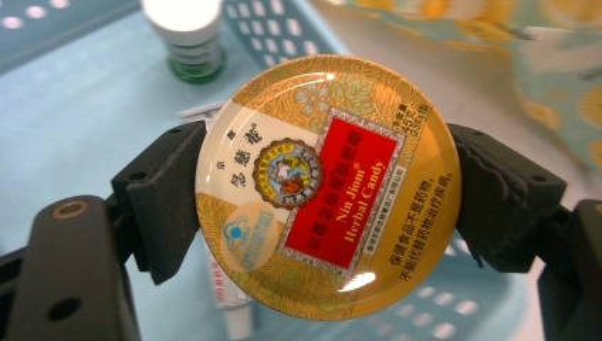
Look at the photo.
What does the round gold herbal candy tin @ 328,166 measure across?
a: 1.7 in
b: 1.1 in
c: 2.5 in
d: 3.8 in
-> c
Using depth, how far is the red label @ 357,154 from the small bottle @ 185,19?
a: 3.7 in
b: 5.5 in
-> b
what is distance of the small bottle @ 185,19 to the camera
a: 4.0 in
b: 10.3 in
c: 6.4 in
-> c
